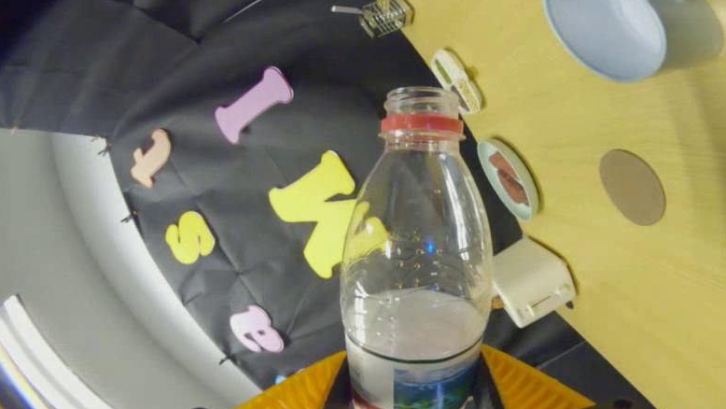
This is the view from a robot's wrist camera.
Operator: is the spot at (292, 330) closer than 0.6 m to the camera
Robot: no
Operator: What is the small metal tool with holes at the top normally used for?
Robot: grating food
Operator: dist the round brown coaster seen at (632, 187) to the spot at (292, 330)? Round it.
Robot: about 1.16 m
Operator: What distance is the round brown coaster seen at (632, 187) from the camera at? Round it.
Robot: about 0.24 m
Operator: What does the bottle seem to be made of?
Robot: clear plastic
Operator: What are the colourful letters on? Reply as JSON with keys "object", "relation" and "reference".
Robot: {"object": "colourful letters", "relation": "on", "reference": "black sheet"}
